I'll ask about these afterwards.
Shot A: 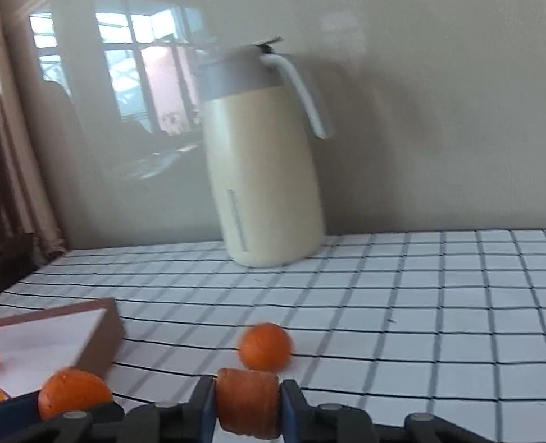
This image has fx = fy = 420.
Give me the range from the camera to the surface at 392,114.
~53.6 centimetres
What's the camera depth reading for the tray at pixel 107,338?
~36.3 centimetres
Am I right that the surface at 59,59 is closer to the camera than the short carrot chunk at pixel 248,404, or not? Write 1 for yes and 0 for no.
0
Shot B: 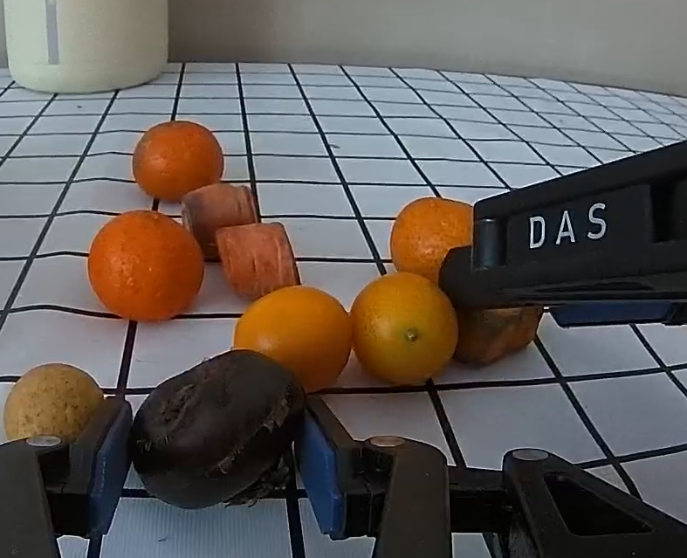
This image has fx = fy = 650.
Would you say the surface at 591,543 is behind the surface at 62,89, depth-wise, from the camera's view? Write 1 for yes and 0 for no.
0
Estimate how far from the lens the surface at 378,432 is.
~18.1 centimetres
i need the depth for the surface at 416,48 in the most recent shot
~61.2 centimetres
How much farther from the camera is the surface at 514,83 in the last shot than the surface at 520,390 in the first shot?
35.7 centimetres
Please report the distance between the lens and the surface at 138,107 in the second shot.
~42.8 centimetres
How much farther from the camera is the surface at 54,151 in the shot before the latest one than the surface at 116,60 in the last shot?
35.2 centimetres
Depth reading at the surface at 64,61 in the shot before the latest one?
~71.8 centimetres
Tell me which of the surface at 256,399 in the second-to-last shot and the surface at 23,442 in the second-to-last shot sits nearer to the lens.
The surface at 23,442 in the second-to-last shot
